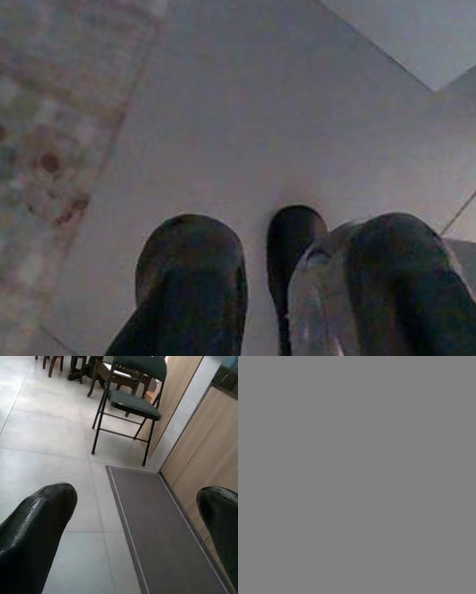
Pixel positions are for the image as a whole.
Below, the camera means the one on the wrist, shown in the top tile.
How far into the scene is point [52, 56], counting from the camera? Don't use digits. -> Twenty-six inches
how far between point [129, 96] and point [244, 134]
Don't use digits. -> Five inches
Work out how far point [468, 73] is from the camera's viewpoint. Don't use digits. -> Twenty-four inches
